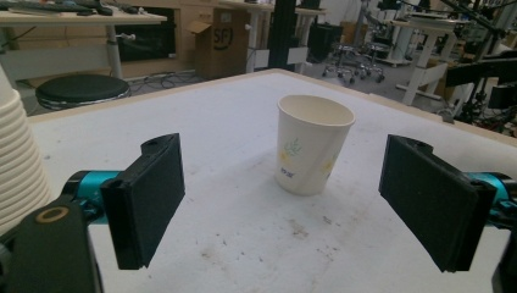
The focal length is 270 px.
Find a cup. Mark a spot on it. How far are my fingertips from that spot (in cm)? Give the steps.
Where the fingertips would meet: pixel (283, 161), depth: about 11.2 cm
Cup: pixel (322, 115), depth: about 26.3 cm
Forward = object depth - fingertip depth = 26.3 - 11.2 = 15.1 cm
Right of the fingertips: about 5.4 cm
Down from the fingertips: about -3.6 cm
Total distance = sqrt(forward^2 + right^2 + down^2) = sqrt(15.1^2 + 5.4^2 + (-3.6)^2) = 16.4 cm
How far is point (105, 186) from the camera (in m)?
0.065
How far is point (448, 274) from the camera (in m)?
0.194
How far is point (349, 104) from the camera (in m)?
0.519
